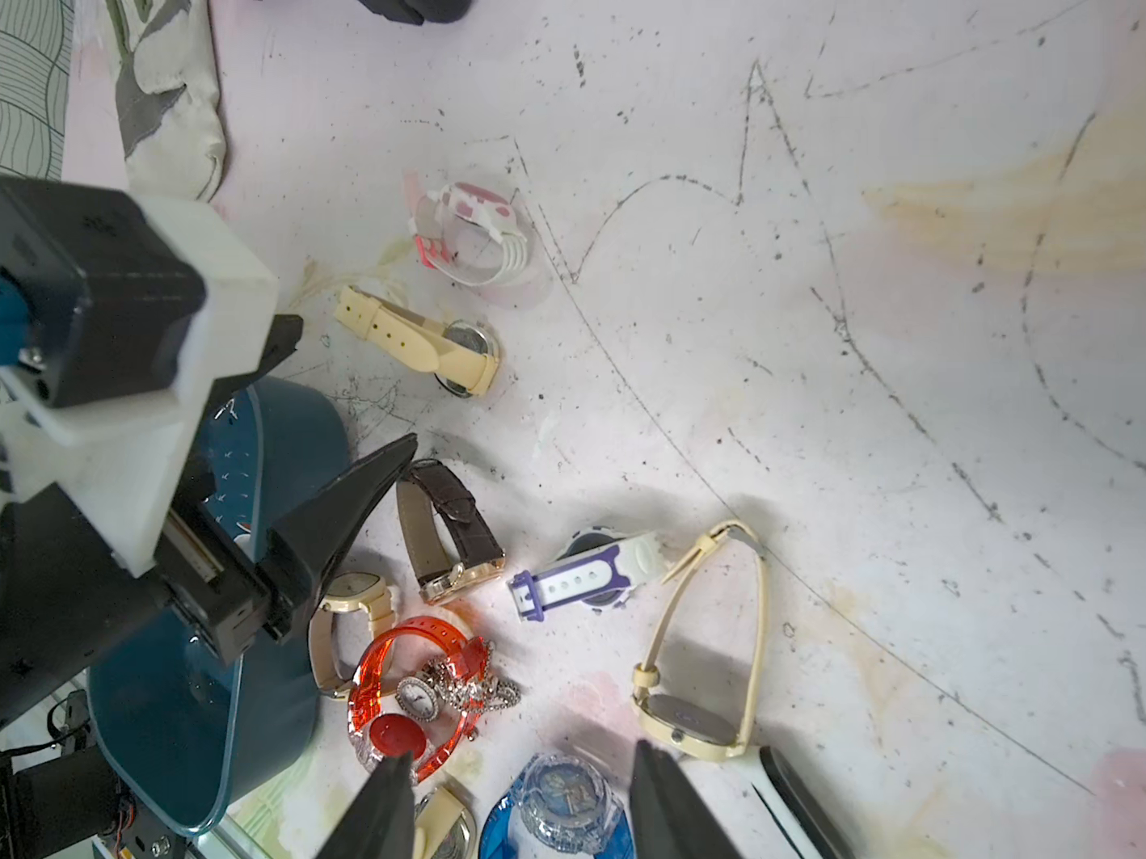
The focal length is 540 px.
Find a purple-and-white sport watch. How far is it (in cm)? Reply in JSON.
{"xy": [608, 563], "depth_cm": 20.1}
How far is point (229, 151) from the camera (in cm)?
38.9
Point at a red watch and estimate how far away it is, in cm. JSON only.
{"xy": [387, 735], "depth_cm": 26.9}
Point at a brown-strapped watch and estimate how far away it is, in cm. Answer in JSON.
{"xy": [430, 490], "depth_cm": 24.8}
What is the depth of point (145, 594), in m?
0.169
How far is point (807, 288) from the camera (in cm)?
19.7
